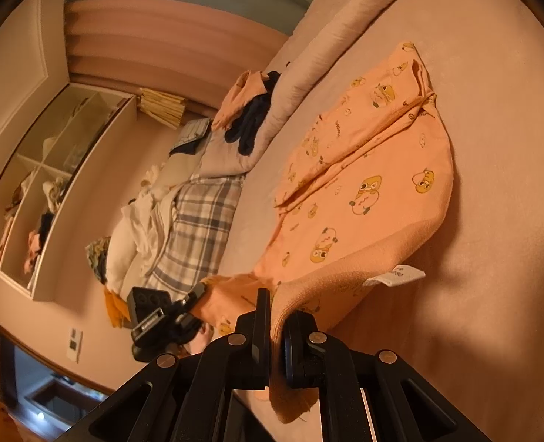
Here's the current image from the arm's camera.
the point at [97, 116] z-depth (cm)	112.8
shallower of the point at [202, 223] and the point at [238, 62]	point at [202, 223]
camera-to-point at [247, 324] distance (cm)	9.0
depth of the point at [190, 181] (cm)	100.0
distance camera to the point at [106, 289] (cm)	84.9
straight-line distance the point at [202, 223] to the point at [238, 62] (cm)	94.3
